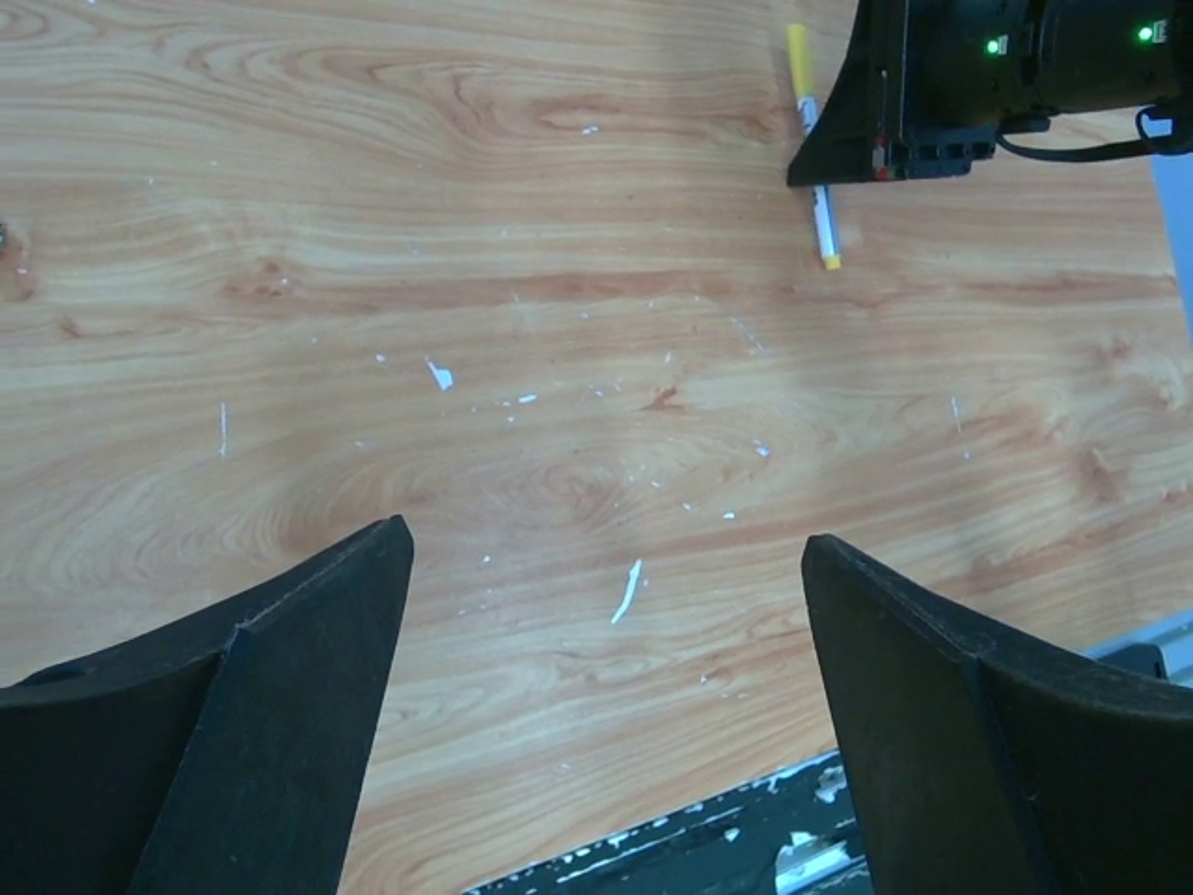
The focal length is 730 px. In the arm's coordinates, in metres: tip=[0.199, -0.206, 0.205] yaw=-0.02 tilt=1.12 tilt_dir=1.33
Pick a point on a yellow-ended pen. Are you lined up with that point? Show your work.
Yellow-ended pen: at (796, 36)
Spot straight below the gripper: (425, 572)
Gap right in the image: about 0.201 m
Gap up in the image: about 0.337 m
Image right, in the arm's axes = (cos(yaw), sin(yaw)) = (cos(-0.02), sin(-0.02)) = (1.000, -0.020)
Image up, in the arm's axes = (-sin(yaw), cos(yaw)) = (0.020, 1.000)
Move = gap right * image right + gap up * image up = 0.201 * (1.000, -0.020) + 0.337 * (0.020, 1.000) = (0.208, 0.333) m
New position = tip + move = (0.199, -0.206) + (0.208, 0.333) = (0.407, 0.127) m
Distance to move = sqrt(0.208^2 + 0.333^2) = 0.393 m
Lined up (within 0.02 m)? 0.393 >= 0.02, so no
